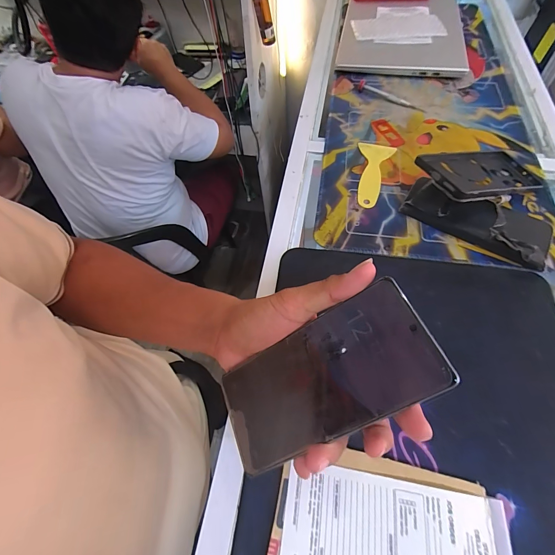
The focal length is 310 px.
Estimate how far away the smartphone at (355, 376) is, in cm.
21.7
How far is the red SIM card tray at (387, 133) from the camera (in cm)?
48.3
